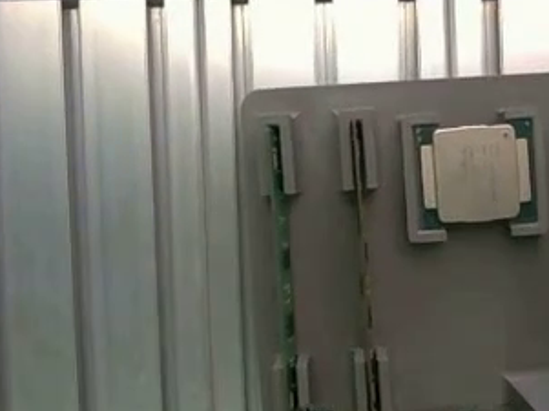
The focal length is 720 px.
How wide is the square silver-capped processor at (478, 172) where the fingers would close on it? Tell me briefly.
Roughly 38 mm.
